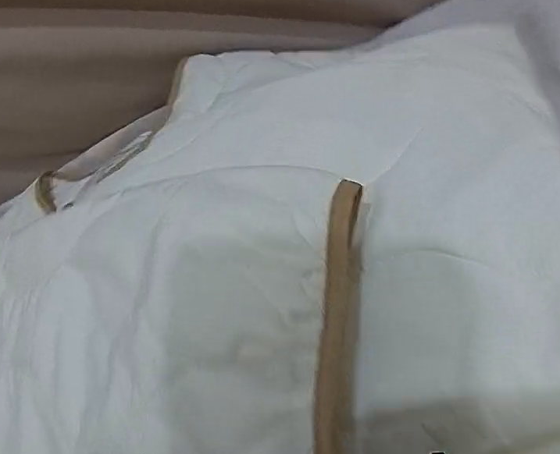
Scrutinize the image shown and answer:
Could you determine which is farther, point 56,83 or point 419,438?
point 56,83

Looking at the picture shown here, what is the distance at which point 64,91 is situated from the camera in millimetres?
350

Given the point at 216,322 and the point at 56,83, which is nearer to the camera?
the point at 216,322

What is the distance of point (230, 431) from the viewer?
150 mm

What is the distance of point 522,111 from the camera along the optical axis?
186 millimetres

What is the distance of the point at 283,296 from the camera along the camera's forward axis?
0.543ft

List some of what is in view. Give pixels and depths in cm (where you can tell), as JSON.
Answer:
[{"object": "tan cuff band", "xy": [335, 335]}, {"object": "jacket", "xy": [227, 320], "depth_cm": 16.8}]

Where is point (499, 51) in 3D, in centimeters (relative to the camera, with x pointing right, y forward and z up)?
(10.9, 22.0, 9.7)

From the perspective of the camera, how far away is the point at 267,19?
34.1cm

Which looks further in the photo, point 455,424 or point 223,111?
point 223,111

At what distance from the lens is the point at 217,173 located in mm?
211

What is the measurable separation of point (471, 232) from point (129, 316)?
13.7 centimetres

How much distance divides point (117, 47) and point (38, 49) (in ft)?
0.196

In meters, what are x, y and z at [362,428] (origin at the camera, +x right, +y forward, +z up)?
(0.025, 0.135, -0.061)

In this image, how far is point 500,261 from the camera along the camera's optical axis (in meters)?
0.147

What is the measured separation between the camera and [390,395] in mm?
135

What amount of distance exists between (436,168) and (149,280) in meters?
0.123

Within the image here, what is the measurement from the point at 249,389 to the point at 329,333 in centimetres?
3.3
